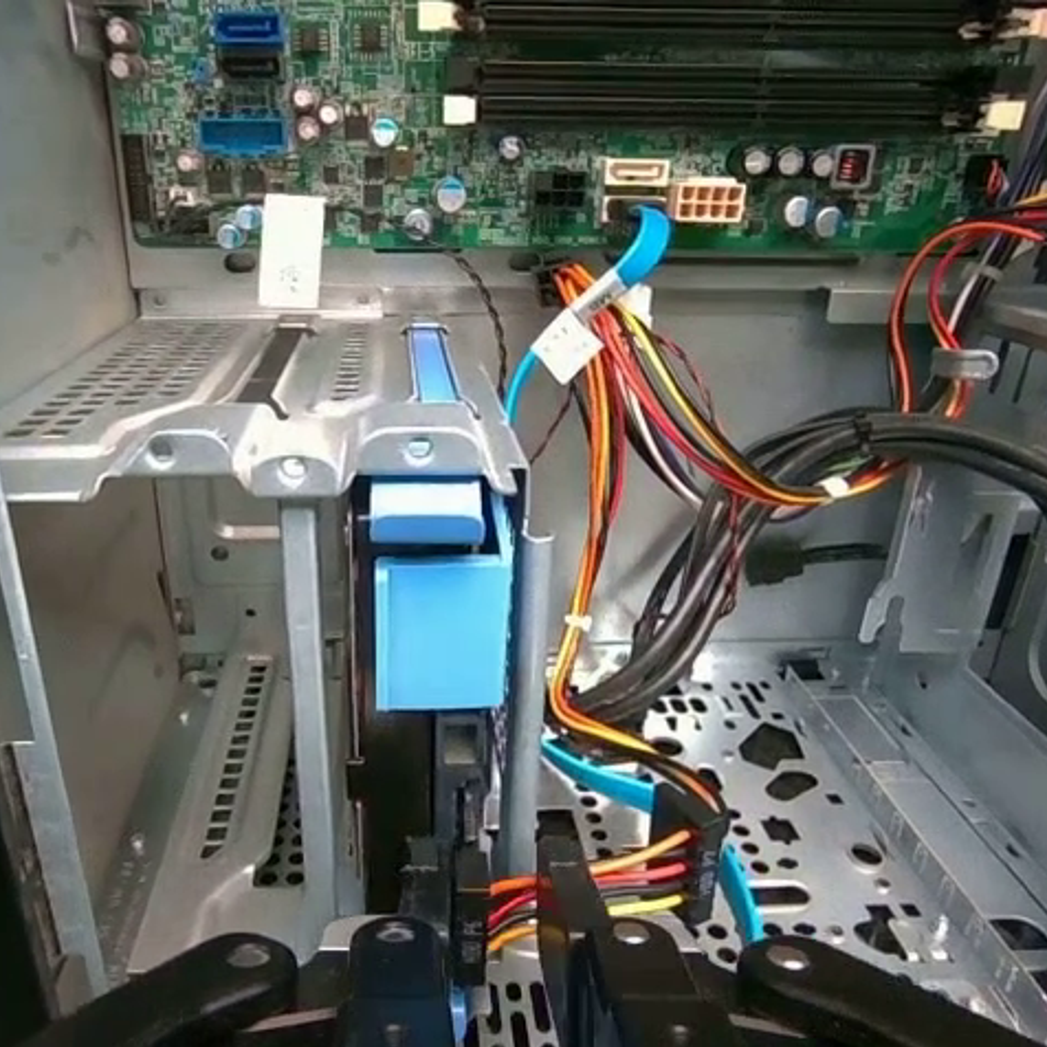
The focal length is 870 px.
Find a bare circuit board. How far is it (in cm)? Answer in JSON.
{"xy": [441, 133], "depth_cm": 23.3}
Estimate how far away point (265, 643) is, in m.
0.308
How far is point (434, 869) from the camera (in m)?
0.143
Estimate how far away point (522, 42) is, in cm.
22.2
